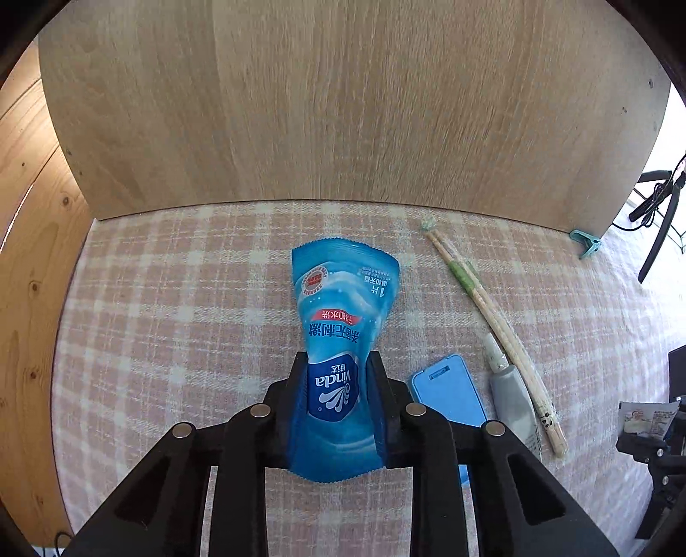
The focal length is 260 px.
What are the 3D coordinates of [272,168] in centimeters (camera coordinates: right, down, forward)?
(-5.4, -10.0, 19.4)

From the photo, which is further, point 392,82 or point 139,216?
point 139,216

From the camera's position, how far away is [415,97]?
0.142m

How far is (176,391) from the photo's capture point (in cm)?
14.2

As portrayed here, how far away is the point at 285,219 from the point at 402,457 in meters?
0.180

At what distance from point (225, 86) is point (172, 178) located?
0.103 metres

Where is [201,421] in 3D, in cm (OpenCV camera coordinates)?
(-8.8, 8.4, 13.7)

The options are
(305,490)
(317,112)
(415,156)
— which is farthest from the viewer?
(415,156)

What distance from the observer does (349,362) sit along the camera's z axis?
10.8cm

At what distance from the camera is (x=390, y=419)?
0.074m

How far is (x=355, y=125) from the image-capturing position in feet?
0.540

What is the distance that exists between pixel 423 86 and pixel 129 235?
277 millimetres

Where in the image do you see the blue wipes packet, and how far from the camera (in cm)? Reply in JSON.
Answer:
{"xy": [343, 326], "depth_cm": 11.4}

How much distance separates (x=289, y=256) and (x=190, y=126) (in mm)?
135

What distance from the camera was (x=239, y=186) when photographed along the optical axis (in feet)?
0.673

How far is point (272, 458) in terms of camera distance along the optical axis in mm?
63

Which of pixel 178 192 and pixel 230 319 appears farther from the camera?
pixel 178 192

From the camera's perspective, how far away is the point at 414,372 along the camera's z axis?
15.7cm
